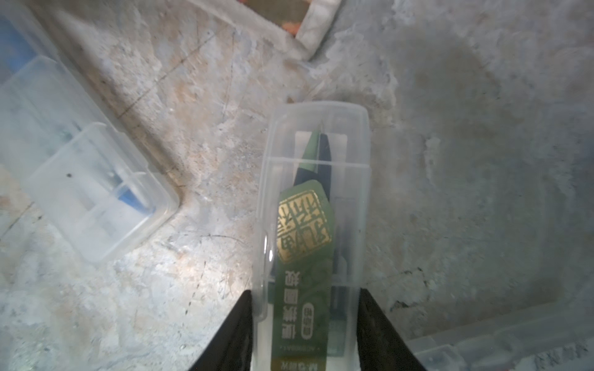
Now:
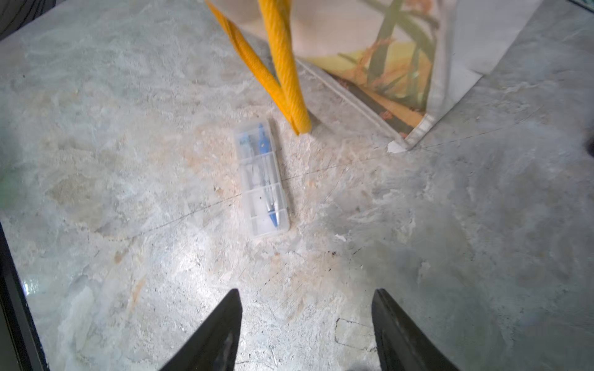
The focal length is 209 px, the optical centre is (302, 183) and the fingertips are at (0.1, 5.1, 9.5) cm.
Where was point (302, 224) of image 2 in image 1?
[202, 181]
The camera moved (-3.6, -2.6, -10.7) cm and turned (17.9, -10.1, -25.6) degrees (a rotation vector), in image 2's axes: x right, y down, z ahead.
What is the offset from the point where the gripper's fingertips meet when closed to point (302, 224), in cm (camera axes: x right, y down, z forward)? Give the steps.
In image 1: (202, 181)
Lens distortion: small
Corrected for the turn = (202, 181) rotated by (-17.9, 10.1, 25.6) degrees = (238, 210)
Disparity in x = 238 − 302 = -64 px
Pixels from centre = 238 − 302 = -64 px
Depth = (focal length × move right − pixels from centre × move ahead) ÷ disparity = (209 × (-3.6) − (-64) × (-10.7)) ÷ (-64) = (-752.4 − 684.8) ÷ (-64) = -1437.2 ÷ (-64) = 22.5 cm
Right of the camera ≈ 0.1 cm
Down from the camera ≈ 4.1 cm
Offset = (right, down, depth) − fingertips = (0.1, 4.1, 22.5) − (0.1, 5.1, 9.5) = (0.0, -1.0, 13.0) cm
Would the fingertips close on that exact spot? no
